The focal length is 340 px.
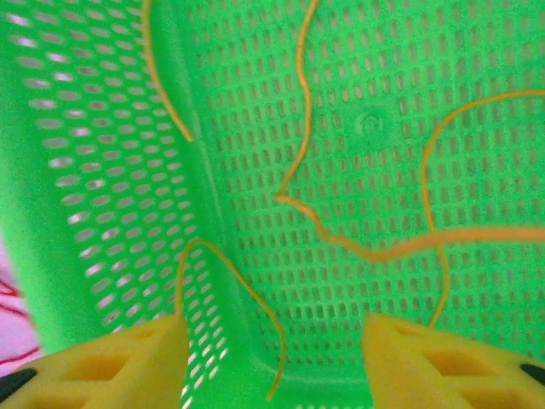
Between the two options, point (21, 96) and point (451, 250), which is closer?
point (21, 96)

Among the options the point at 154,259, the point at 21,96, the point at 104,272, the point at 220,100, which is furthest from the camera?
the point at 220,100

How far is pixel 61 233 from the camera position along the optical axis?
122mm

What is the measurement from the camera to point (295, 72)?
0.555 ft

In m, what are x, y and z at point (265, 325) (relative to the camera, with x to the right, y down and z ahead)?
(-0.002, 0.075, 0.209)

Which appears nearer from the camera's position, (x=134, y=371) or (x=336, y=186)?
(x=134, y=371)

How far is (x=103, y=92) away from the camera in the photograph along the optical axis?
143 millimetres

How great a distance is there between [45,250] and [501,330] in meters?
0.217

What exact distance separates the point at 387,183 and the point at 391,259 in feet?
0.136

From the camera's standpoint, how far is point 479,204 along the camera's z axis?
164 mm

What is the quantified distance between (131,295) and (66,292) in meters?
0.029

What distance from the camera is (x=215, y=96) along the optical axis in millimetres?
181

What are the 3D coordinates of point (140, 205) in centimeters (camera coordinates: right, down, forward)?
(-5.9, 0.0, 15.6)

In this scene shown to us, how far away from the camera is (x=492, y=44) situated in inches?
5.79

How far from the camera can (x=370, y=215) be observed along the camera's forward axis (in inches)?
7.00

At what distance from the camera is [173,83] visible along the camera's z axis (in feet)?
0.579

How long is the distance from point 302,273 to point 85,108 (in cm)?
13.7
